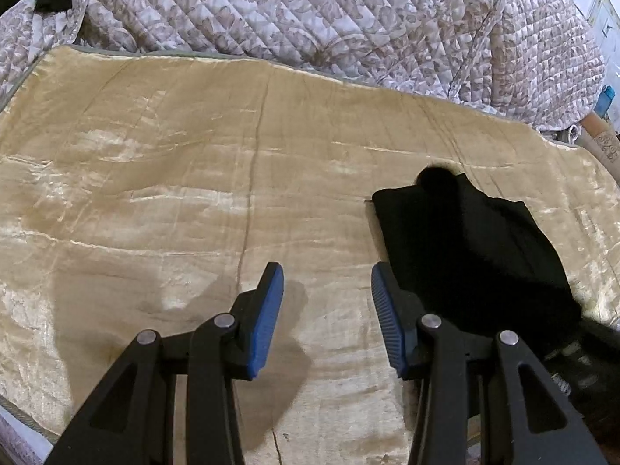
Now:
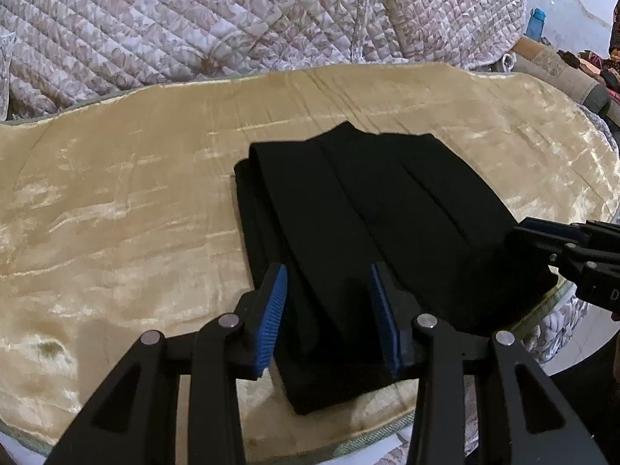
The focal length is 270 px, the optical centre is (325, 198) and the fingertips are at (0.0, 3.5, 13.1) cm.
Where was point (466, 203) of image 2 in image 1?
[547, 279]
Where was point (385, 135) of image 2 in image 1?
[496, 199]
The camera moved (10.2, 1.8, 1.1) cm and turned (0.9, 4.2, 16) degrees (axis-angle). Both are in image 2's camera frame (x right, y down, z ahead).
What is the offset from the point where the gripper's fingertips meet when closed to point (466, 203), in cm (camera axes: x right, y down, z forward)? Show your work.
In image 1: (547, 279)
Lens distortion: too large to triangulate
Depth by eye ≈ 19.3 cm
Right of the camera ≈ 11.2 cm
Down from the camera ≈ 0.4 cm
Offset = (right, down, depth) - fingertips = (11.2, 0.4, 19.3) - (0.0, 3.5, 13.1) = (11.2, -3.1, 6.2) cm
Would closing now pinch that exact spot? no
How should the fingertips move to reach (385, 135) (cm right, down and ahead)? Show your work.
In image 1: (496, 199)
Lens distortion: too large to triangulate
Depth by eye ≈ 25.2 cm
Right of the camera ≈ 5.8 cm
Down from the camera ≈ -6.0 cm
Offset = (right, down, depth) - fingertips = (5.8, -6.0, 25.2) - (0.0, 3.5, 13.1) = (5.8, -9.5, 12.1) cm
Would closing now pinch that exact spot? no
